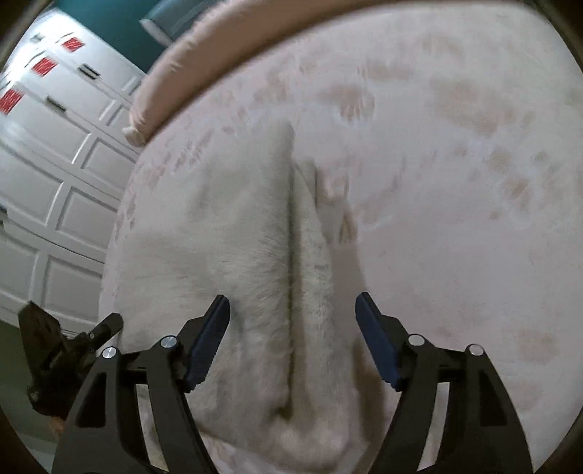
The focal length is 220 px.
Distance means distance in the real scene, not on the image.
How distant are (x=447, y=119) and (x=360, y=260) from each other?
152mm

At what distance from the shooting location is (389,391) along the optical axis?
0.332ft

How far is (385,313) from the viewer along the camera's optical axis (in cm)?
12.2

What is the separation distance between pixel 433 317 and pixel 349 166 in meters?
0.13

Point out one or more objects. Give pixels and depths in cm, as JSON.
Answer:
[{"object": "cream garment", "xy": [262, 277], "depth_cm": 12.9}]

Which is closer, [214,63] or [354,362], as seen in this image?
[354,362]

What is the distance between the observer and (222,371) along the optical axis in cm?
12.0

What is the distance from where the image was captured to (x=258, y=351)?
11.4 cm

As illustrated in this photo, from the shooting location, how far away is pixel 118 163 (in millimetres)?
1036

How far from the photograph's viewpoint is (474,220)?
0.363 feet

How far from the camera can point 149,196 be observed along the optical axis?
40.0 cm

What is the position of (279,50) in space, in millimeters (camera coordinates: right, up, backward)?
(-32, 434, -380)

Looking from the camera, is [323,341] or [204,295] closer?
[323,341]

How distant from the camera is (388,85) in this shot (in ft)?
0.62

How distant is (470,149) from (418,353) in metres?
0.16

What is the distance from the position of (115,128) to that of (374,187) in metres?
1.62

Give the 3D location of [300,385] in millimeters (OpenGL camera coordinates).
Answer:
(4, -88, -114)

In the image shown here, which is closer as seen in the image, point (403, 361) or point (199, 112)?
point (403, 361)
